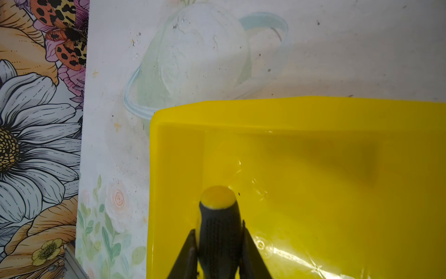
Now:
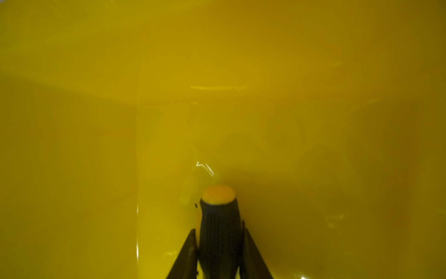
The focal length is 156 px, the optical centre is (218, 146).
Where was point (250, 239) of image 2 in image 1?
on the gripper
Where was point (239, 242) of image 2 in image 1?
on the gripper
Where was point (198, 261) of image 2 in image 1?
on the gripper
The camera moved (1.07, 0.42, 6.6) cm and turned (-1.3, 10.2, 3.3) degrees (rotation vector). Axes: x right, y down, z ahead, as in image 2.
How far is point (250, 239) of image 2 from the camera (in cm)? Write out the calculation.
Match in image 1: it moves with the camera, so can't triangulate
Depth by eye ≈ 8.1 cm
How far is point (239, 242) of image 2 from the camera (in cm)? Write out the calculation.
Match in image 1: it moves with the camera, so can't triangulate
Depth by eye ≈ 8.1 cm
